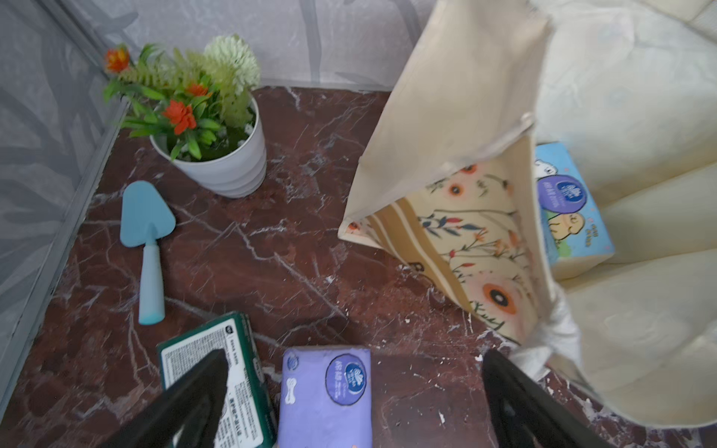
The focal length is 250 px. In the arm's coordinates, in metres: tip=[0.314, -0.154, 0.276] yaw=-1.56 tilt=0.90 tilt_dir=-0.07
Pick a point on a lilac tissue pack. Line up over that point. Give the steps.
Lilac tissue pack: pixel (325, 416)
Where the gripper would land: (338, 352)
Error right in the picture: about -0.012 m
Error up in the picture: about -0.055 m
Picture right, in the arm's axes = (cos(yaw), sin(yaw)) = (cos(-1.56), sin(-1.56)) = (0.011, -1.000)
Picture up, in the arm's axes = (-sin(yaw), cos(yaw)) = (1.000, 0.011)
Move = error right * picture right + error up * picture up = -0.012 * (0.011, -1.000) + (-0.055) * (1.000, 0.011) = (-0.055, 0.011) m
Goal = tip + move = (0.314, -0.154) + (-0.055, 0.011) = (0.259, -0.143) m
Distance to move = sqrt((-0.055)^2 + 0.011^2) = 0.056 m
Lined up before the move (within 0.02 m)? 0.056 >= 0.02, so no
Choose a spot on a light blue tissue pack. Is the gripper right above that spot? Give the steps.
Light blue tissue pack: pixel (579, 245)
Where the gripper would land: (338, 352)
Error right in the picture: about 0.235 m
Error up in the picture: about 0.092 m
Picture right, in the arm's axes = (cos(yaw), sin(yaw)) = (cos(-1.56), sin(-1.56)) = (0.011, -1.000)
Picture up, in the arm's axes = (-sin(yaw), cos(yaw)) = (1.000, 0.011)
Move = error right * picture right + error up * picture up = 0.235 * (0.011, -1.000) + 0.092 * (1.000, 0.011) = (0.095, -0.234) m
Goal = tip + move = (0.314, -0.154) + (0.095, -0.234) = (0.409, -0.388) m
Distance to move = sqrt(0.095^2 + (-0.234)^2) = 0.253 m
Lined up (within 0.02 m)? 0.253 >= 0.02, so no
